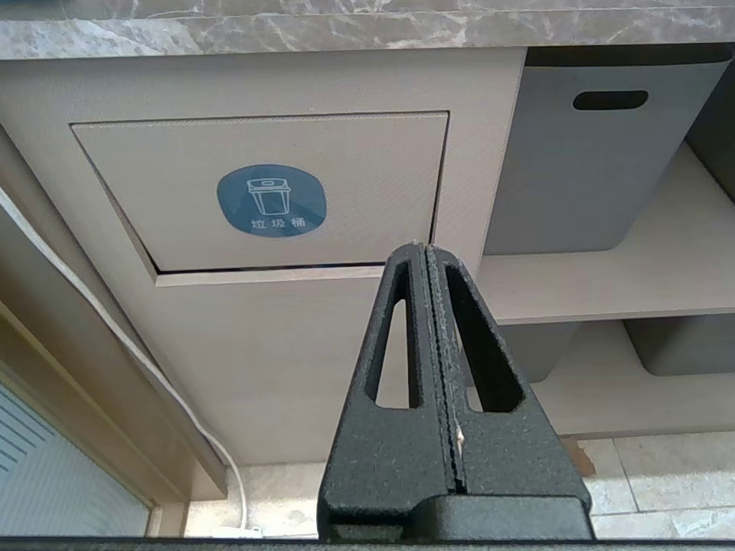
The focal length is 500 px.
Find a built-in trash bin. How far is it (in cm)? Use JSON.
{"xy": [609, 102], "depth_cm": 54.5}
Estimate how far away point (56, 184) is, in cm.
43.0
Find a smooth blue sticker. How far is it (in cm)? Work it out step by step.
Location: (269, 193)
Edges: (218, 201), (325, 201)
Span in pixels = 325 - 218 = 107 px
Real span ≈ 9.9 cm
Depth = focal length × real span / span in pixels = 500 × 9.9 / 107 = 46.3 cm
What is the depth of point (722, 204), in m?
0.811
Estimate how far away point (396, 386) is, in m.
0.757
